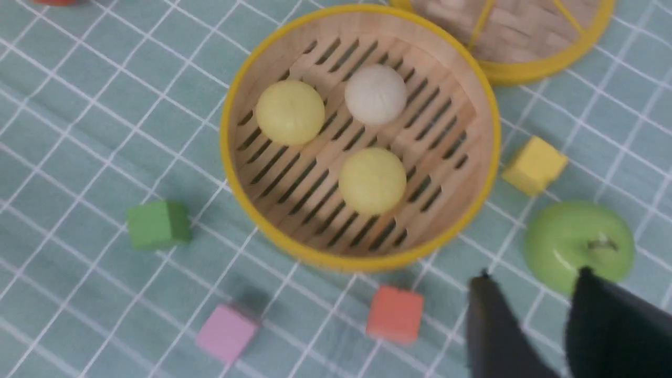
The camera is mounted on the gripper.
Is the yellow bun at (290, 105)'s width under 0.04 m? no
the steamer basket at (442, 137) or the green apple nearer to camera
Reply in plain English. It's the green apple.
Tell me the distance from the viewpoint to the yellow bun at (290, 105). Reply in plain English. Its depth is about 0.388 m.
